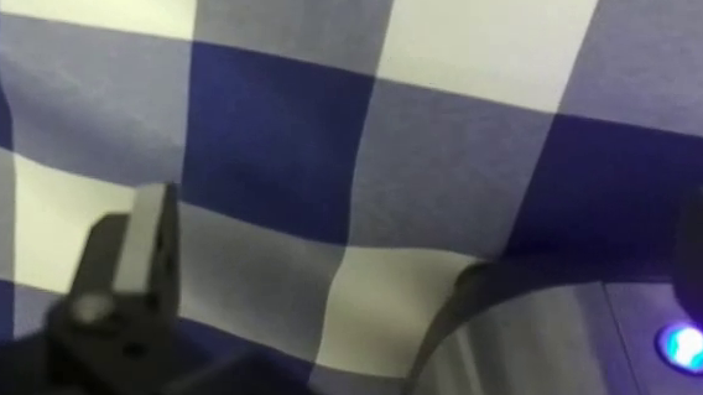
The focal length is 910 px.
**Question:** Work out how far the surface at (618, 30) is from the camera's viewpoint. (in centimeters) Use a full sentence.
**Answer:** In camera coordinates, the surface at (618, 30) has a depth of 19.5cm.

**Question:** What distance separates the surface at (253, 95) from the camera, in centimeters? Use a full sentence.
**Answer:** The distance from the camera to the surface at (253, 95) is 20.3cm.

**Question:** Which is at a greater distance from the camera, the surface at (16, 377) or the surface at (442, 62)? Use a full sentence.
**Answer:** Between the surface at (442, 62) and the surface at (16, 377), the one that lies farther from the camera is the surface at (442, 62).

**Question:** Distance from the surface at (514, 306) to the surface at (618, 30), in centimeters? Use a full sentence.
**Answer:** From the surface at (618, 30) to the surface at (514, 306) it is 6.3cm.

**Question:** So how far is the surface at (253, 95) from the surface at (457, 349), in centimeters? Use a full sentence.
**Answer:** The vector from the surface at (253, 95) to the surface at (457, 349) has a length of 7.3cm.

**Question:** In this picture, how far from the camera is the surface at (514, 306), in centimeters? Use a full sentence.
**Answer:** Measured from the camera, the surface at (514, 306) is 20.4cm away.

